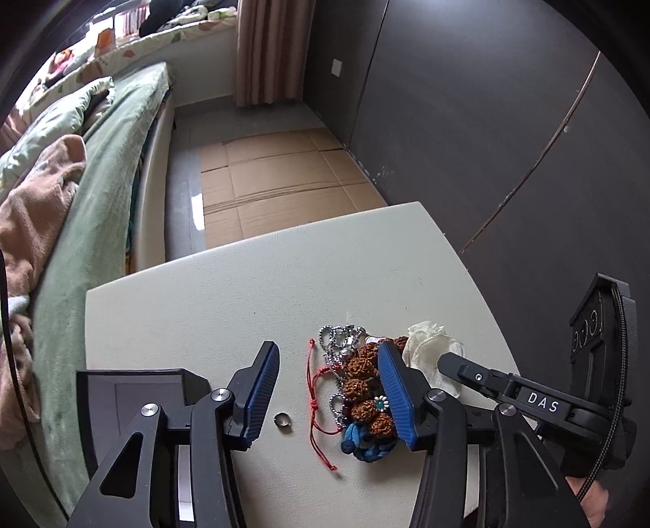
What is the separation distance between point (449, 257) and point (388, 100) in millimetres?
771

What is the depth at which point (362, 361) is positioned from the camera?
7.09 inches

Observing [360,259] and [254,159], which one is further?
[254,159]

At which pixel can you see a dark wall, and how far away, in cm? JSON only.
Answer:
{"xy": [487, 122], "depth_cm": 42.8}

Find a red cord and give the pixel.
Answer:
[312, 403]

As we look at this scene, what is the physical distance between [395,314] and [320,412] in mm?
116

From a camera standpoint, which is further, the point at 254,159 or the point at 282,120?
the point at 282,120

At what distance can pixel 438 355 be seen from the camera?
0.18m

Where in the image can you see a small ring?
(283, 420)

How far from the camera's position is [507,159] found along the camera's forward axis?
426 millimetres

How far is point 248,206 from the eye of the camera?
850 mm

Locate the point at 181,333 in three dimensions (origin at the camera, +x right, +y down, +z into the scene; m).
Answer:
(-0.132, 0.046, 0.196)

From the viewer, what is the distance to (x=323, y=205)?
2.948 ft

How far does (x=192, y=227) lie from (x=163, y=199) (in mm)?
152

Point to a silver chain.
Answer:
(339, 345)

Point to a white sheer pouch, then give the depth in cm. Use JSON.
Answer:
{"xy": [431, 351], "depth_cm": 18.4}

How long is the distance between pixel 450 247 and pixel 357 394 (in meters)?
0.22

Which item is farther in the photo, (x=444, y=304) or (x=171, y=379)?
(x=444, y=304)

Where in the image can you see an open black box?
[121,389]

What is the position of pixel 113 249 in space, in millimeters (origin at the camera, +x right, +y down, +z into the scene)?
(-340, -53, 289)

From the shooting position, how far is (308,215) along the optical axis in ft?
2.85

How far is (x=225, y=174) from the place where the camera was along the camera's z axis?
0.92 meters

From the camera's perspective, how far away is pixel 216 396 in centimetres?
7.3
